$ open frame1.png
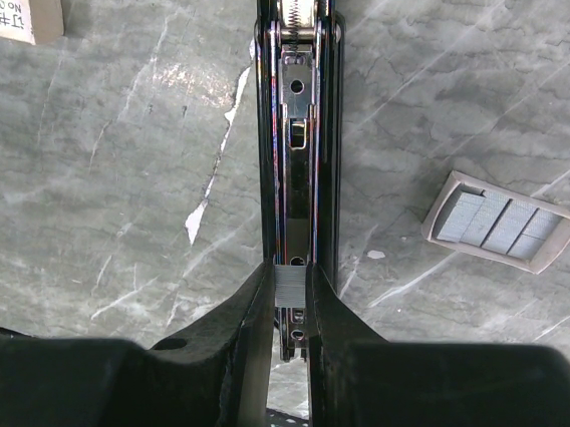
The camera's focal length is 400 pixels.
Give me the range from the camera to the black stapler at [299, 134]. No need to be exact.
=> 14 cm.
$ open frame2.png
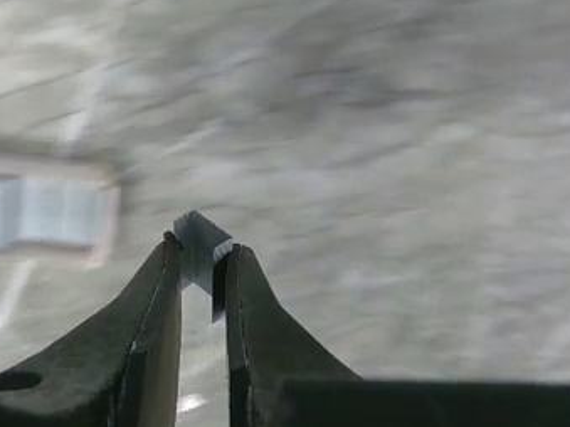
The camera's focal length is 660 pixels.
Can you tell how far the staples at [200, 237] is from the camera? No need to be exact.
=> 15 cm.
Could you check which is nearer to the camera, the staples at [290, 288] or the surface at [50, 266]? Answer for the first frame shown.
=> The staples at [290, 288].
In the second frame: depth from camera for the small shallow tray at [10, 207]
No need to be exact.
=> 20 cm.
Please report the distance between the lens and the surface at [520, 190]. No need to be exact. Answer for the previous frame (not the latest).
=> 17 cm.
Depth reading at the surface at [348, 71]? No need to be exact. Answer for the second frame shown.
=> 20 cm.
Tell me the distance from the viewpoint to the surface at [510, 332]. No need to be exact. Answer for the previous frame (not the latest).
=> 20 cm.
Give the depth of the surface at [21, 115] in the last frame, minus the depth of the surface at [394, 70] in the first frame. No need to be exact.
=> 3 cm.
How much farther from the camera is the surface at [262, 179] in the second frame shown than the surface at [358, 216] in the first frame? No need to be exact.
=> 3 cm.
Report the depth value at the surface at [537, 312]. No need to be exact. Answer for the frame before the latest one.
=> 20 cm.
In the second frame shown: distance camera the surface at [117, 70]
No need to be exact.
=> 18 cm.
